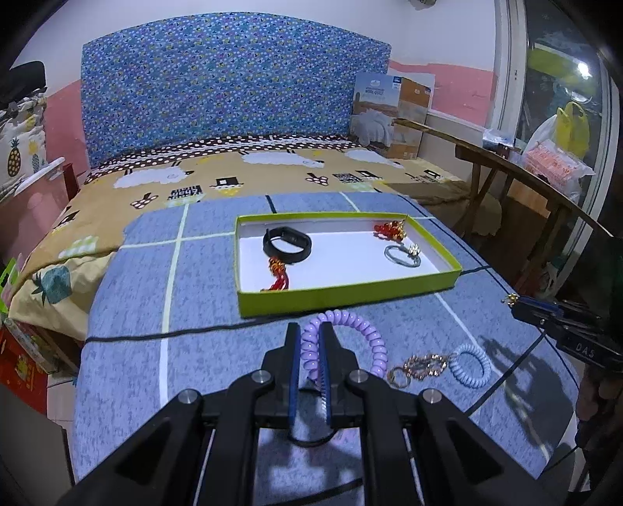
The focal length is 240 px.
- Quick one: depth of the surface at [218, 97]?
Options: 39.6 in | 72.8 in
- 39.6 in
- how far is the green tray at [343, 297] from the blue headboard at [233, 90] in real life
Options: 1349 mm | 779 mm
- 1349 mm
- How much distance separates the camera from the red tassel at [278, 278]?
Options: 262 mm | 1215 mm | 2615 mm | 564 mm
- 262 mm
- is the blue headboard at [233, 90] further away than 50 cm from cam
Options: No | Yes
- Yes
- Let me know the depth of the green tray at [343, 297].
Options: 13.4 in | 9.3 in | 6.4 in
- 9.3 in
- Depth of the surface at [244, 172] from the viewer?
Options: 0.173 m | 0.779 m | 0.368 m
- 0.779 m
